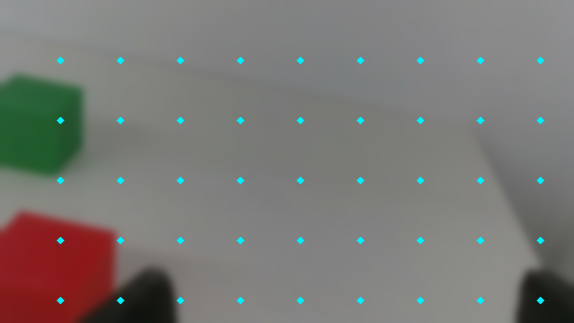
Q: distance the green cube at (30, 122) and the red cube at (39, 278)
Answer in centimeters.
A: 17.8
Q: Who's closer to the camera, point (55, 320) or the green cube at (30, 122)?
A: point (55, 320)
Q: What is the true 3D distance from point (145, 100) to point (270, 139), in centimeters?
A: 12.4
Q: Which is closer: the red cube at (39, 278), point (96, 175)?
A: red cube at (39, 278)
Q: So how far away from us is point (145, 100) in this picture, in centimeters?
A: 54.3
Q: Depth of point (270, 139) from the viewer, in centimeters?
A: 53.1
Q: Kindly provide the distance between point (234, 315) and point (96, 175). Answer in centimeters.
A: 16.2
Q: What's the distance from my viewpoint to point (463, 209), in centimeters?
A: 49.8
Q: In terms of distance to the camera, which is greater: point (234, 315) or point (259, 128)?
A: point (259, 128)
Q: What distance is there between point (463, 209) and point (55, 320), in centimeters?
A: 35.0
